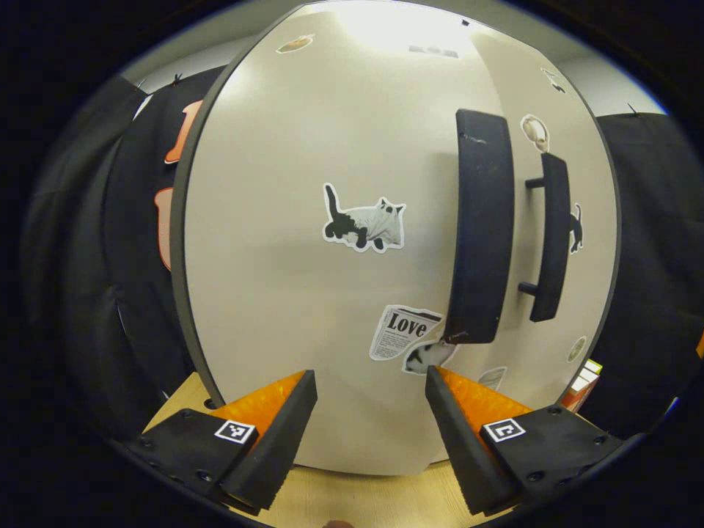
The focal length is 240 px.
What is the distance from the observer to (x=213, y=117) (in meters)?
0.152

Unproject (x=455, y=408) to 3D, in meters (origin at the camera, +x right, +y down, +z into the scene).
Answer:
(0.049, 0.081, 0.086)

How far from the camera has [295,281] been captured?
0.187 metres

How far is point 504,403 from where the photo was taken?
0.261ft

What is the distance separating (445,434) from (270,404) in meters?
0.090

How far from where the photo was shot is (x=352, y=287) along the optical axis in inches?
7.42

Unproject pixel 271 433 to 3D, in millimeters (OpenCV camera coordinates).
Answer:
(-36, 79, 69)

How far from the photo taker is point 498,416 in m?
0.070

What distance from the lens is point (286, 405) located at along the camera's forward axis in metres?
0.099

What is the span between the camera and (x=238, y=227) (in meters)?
0.176

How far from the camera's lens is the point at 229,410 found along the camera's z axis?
83mm

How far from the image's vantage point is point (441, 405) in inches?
3.86

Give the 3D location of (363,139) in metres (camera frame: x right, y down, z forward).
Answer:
(0.007, -0.113, 0.163)

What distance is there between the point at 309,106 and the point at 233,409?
0.244 metres
